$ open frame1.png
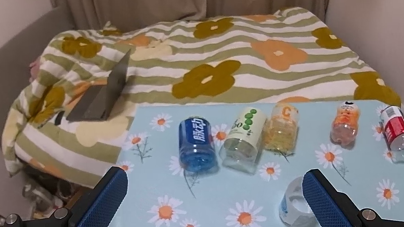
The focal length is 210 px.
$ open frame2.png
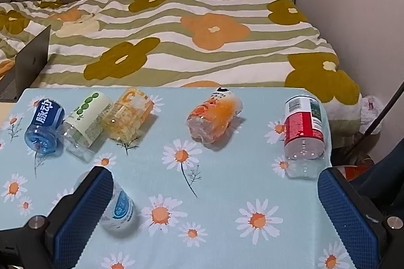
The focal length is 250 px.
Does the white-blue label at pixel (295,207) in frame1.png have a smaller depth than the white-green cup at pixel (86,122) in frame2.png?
Yes
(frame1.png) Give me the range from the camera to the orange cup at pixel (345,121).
35.7 cm
